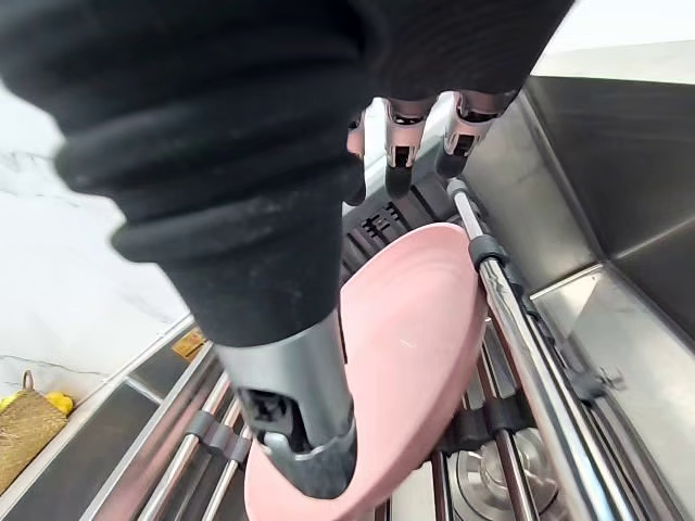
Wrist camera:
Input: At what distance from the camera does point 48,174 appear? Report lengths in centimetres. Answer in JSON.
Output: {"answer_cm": 48}
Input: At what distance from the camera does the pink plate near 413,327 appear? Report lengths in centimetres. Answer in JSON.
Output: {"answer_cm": 22}
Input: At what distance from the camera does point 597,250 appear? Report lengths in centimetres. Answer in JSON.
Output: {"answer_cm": 36}
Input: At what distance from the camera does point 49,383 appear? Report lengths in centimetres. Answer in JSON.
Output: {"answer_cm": 63}
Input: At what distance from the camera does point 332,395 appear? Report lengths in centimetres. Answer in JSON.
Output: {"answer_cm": 7}
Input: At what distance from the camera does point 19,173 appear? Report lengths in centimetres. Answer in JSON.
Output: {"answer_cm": 47}
